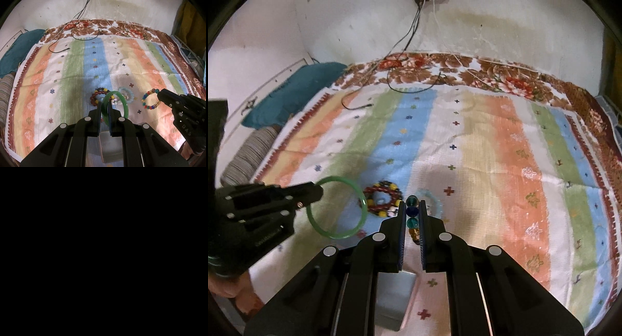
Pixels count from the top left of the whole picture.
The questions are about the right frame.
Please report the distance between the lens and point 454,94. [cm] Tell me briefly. The z-distance from the camera to point 454,94 is 52.6 centimeters.
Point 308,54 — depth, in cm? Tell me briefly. Relative to the camera, point 308,54 sits at a depth of 76.2 centimeters.
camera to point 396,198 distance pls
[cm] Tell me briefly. The estimated depth of point 396,198 from the camera is 30.0 centimeters.
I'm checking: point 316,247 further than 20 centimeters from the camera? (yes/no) Yes
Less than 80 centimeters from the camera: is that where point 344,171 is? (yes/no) Yes
